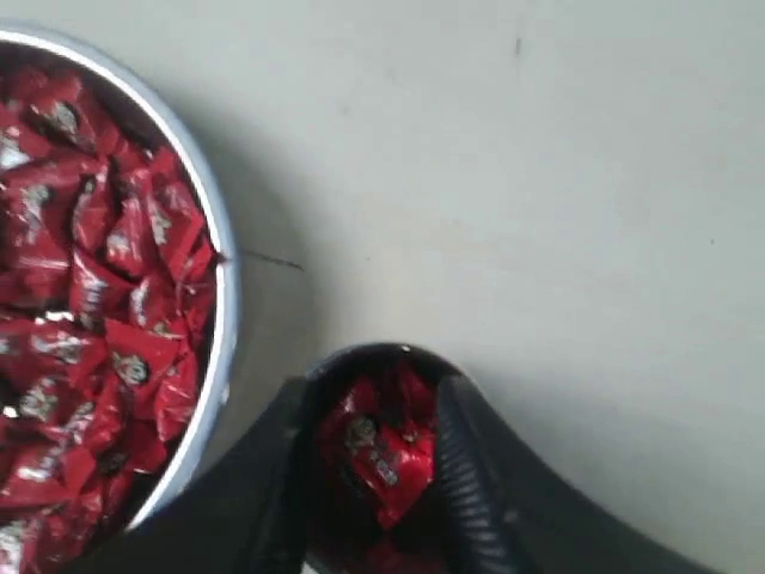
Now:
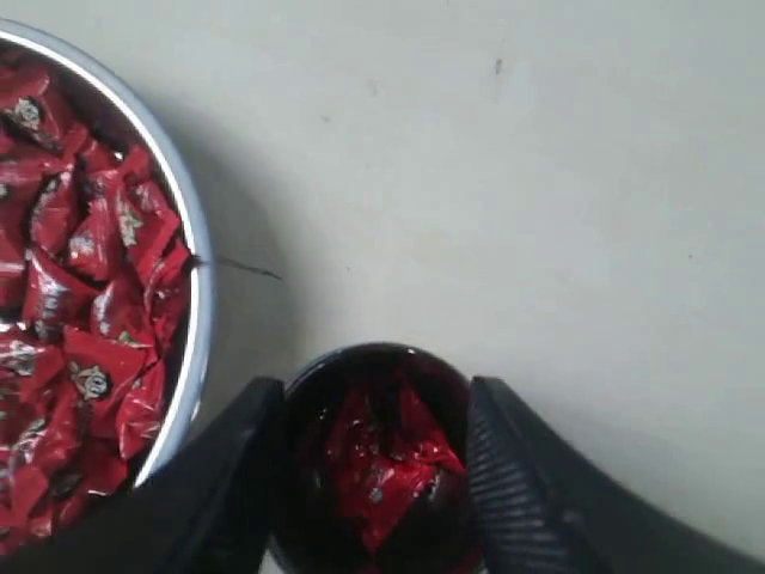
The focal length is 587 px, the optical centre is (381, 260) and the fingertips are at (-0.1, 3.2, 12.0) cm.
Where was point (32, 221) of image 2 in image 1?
[73, 221]
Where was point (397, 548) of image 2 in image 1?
[411, 528]
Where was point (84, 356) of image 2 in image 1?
[124, 346]
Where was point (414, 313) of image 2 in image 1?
[431, 304]
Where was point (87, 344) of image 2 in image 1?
[126, 335]
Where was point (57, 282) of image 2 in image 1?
[98, 278]
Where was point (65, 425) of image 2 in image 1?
[109, 409]
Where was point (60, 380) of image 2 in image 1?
[104, 368]
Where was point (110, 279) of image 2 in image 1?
[144, 275]
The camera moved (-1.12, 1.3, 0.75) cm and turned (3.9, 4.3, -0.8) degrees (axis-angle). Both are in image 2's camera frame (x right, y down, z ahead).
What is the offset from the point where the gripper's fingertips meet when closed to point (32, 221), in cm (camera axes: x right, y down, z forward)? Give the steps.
Same point in image 1: (73, 221)
Lens distortion: small
With the camera's turn undone = (73, 221) rotated by (-3.9, -4.3, 0.8) degrees = (16, 255)
Parallax in y = 255 − 221 = 34 px
Pixels from centre = 255 − 260 = -5 px
Depth = (focal length × move down − pixels from centre × move ahead) / parallax = (587 × 1.3 − (-5) × 0.75) / 34 = (763.1 − (-3.75)) / 34 = 766.85 / 34 = 22.6 cm
Right of the camera ≈ -13.2 cm
Down from the camera ≈ -1.5 cm
From the fingertips = (right, down, depth) − fingertips = (-13.2, -1.5, 22.6) − (-0.1, 3.2, 12.0) = (-13.1, -4.7, 10.6) cm
Between the fingers? no
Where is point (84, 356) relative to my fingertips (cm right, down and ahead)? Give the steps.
Same point in image 1: (124, 346)
Lens distortion: small
With the camera's turn undone = (124, 346) rotated by (-3.9, -4.3, 0.8) degrees = (64, 387)
Parallax in y = 387 − 356 = 31 px
Pixels from centre = 387 − 260 = 127 px
Depth = (focal length × move down − pixels from centre × move ahead) / parallax = (587 × 1.3 − 127 × 0.75) / 31 = (763.1 − 95.25) / 31 = 667.85 / 31 = 21.5 cm
Right of the camera ≈ -10.7 cm
Down from the camera ≈ 3.5 cm
From the fingertips = (right, down, depth) − fingertips = (-10.7, 3.5, 21.5) − (-0.1, 3.2, 12.0) = (-10.6, 0.3, 9.5) cm
Between the fingers? no
